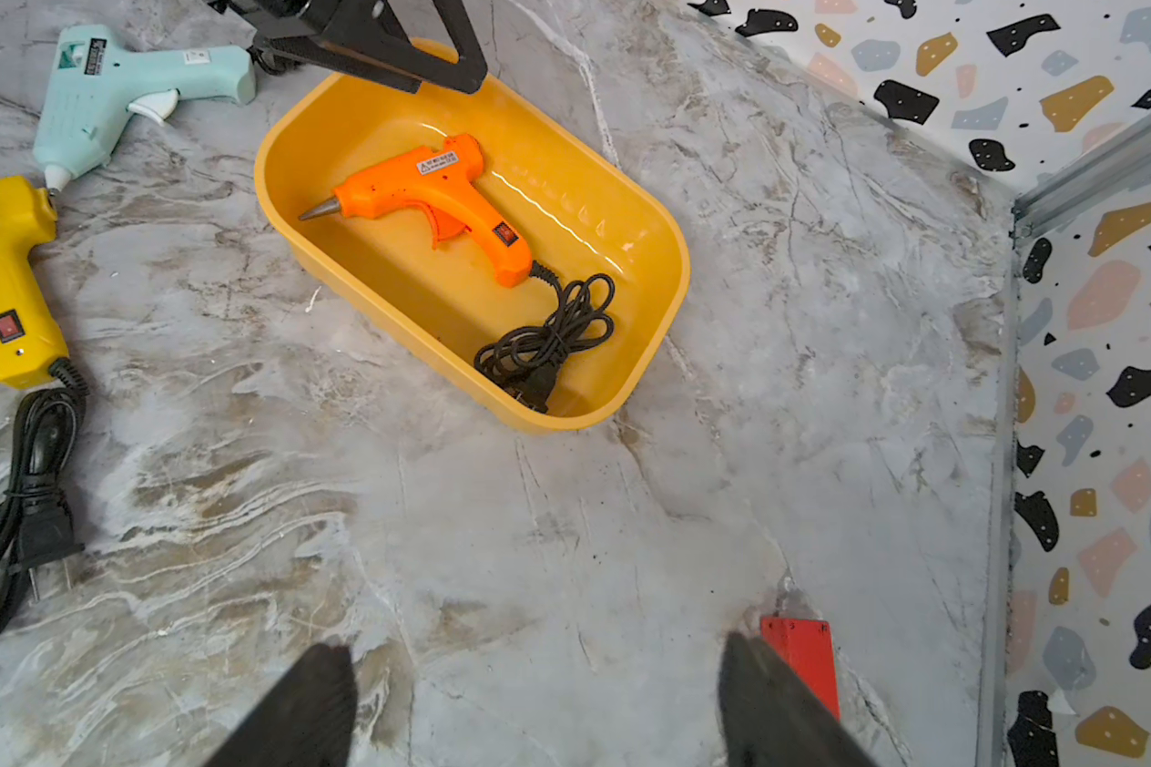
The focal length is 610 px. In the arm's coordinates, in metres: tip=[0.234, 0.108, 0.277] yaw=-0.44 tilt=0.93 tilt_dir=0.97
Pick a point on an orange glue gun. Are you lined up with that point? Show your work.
Orange glue gun: at (422, 178)
Spot straight below the gripper: (437, 647)
Gap right in the image ≈ -0.033 m
Gap up in the image ≈ 0.258 m
Image right, in the arm's axes = (cos(yaw), sin(yaw)) = (cos(-0.44), sin(-0.44)) = (0.905, -0.426)
Image up, in the arm's axes = (-sin(yaw), cos(yaw)) = (0.426, 0.905)
Move = gap right × image right + gap up × image up = -0.033 × (0.905, -0.426) + 0.258 × (0.426, 0.905) = (0.080, 0.248) m
New position = tip + move = (0.234, 0.108) + (0.080, 0.248) = (0.314, 0.356) m
Distance to move = √(0.080² + 0.248²) = 0.261 m
Lined up (within 0.02 m)? 0.261 ≥ 0.02, so no
